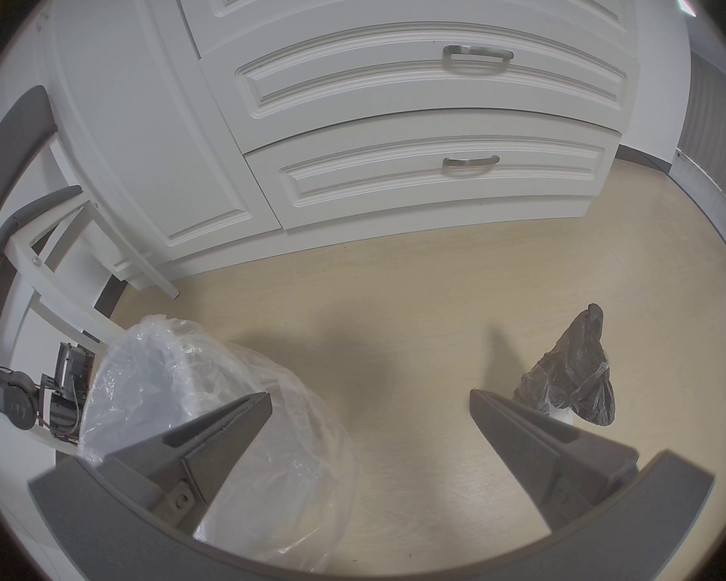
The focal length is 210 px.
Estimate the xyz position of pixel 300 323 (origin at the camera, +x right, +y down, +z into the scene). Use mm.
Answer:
(-120, 64, 405)

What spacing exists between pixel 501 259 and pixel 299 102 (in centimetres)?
46.2

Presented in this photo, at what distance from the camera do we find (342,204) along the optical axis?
1.347ft

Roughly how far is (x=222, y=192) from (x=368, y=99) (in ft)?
1.064

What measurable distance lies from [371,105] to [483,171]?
0.238 metres

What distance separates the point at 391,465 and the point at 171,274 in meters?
0.810

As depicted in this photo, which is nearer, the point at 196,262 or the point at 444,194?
the point at 444,194

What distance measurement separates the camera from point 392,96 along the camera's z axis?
0.246 metres

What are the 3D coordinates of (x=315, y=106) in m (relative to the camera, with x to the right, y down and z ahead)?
(-0.073, -0.275, 0.257)

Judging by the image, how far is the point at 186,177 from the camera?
1.064 ft

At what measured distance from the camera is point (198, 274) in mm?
578

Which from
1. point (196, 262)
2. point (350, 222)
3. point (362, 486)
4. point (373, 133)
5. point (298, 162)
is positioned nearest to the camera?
point (362, 486)

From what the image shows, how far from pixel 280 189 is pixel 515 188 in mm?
480

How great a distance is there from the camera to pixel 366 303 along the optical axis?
0.400 m

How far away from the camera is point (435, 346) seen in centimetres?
32.7

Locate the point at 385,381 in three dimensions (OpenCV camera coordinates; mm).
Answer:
(35, 139, 313)

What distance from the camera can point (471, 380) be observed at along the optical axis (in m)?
0.283

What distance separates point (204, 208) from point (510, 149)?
633 mm

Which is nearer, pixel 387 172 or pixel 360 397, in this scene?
pixel 360 397

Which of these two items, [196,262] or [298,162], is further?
[196,262]

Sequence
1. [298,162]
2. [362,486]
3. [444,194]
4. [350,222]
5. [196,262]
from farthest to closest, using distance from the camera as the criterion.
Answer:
[196,262] → [350,222] → [444,194] → [298,162] → [362,486]

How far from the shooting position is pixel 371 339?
35.7 cm

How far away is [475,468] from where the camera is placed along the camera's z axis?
0.213 m
